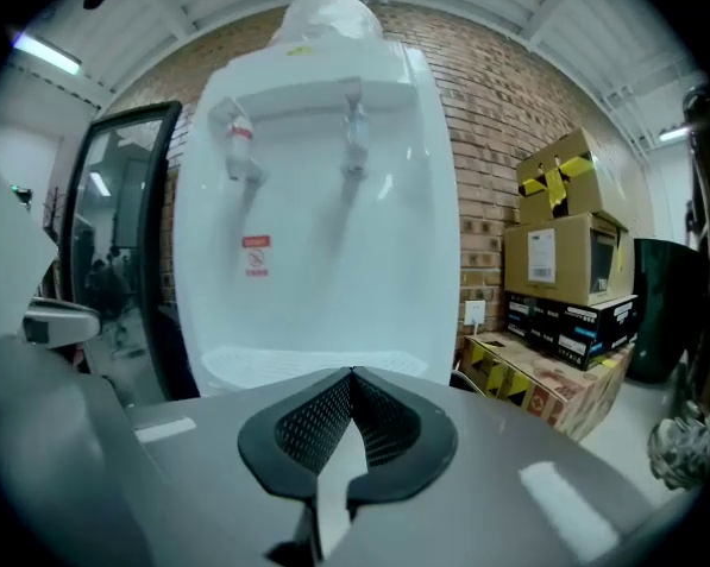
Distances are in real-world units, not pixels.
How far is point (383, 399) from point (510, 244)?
73.7cm

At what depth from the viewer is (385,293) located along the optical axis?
0.181m

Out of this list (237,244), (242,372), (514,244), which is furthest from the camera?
(514,244)

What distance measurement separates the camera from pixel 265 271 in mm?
179

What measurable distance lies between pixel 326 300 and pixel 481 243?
64.2 centimetres

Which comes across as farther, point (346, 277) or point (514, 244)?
point (514, 244)

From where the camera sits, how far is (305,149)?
16.3 cm

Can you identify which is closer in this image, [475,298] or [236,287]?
[236,287]

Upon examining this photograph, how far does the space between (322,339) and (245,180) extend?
7.86 inches

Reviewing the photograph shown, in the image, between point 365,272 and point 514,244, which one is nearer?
point 365,272

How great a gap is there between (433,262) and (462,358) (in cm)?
61.1

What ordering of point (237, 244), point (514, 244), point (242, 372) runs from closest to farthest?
point (242, 372) → point (237, 244) → point (514, 244)

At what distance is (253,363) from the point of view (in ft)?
0.548

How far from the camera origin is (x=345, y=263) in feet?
0.588

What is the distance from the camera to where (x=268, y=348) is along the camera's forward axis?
0.619 feet

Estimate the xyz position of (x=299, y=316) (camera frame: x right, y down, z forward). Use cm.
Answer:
(-6.0, 3.6, 18.5)

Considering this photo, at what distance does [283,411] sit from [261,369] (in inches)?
4.98

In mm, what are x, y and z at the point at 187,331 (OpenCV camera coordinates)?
(-186, 54, 152)

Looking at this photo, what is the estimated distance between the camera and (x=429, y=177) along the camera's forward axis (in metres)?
0.148

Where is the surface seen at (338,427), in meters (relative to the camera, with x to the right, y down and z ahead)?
(-0.009, 0.085, 0.089)

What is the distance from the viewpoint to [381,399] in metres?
0.079

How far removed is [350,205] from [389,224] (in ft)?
0.146

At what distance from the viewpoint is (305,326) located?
0.186 metres
